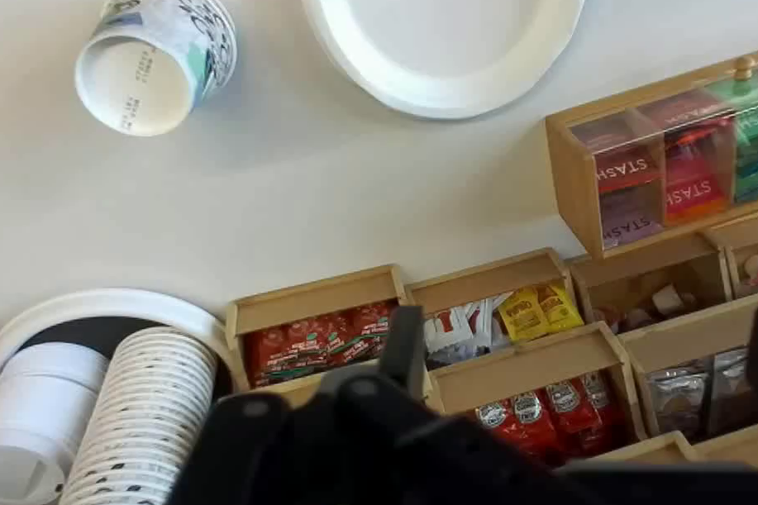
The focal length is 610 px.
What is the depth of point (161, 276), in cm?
55.7
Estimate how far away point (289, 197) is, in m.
0.545
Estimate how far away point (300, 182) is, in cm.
54.0
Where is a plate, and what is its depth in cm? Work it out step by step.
Location: (445, 33)
Endpoints: (318, 40), (569, 40)
Apparent size = 569 - 318 = 251 px
True size ≈ 20.1 cm
Depth = focal length · true size / apparent size = 610 · 20.1 / 251 = 48.8 cm
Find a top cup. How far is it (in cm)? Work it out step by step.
Location: (159, 55)
Endpoints: (105, 7), (200, 102)
Apparent size = √((200 - 105)² + (102 - 7)²) = 134 px
True size ≈ 8.2 cm
Depth = focal length · true size / apparent size = 610 · 8.2 / 134 = 37.3 cm
